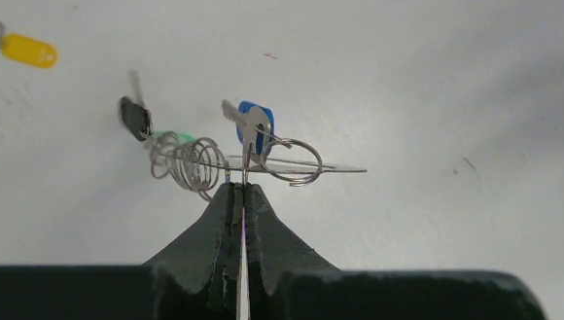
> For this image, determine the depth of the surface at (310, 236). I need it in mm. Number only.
389
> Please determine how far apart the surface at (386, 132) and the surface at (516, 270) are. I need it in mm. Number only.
182
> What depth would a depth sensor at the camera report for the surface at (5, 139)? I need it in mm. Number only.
347
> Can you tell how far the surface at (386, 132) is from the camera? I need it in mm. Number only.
403
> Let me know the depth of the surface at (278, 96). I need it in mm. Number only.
387
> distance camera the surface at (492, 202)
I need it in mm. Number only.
418
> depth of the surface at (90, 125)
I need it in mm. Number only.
359
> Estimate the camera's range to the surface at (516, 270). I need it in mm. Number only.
421
